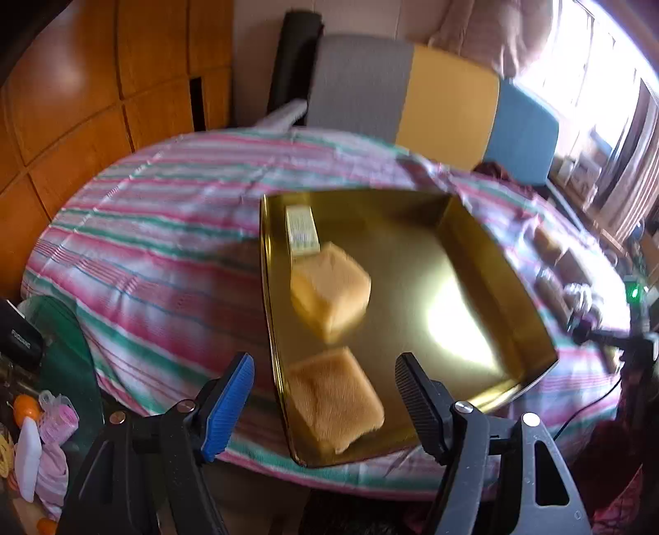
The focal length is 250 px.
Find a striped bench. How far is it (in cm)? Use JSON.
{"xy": [156, 230], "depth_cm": 29.9}
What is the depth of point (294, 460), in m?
0.120
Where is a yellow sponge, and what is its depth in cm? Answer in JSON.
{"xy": [329, 290], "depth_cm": 21.4}
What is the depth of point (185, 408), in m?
0.070
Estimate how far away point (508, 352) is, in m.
0.230
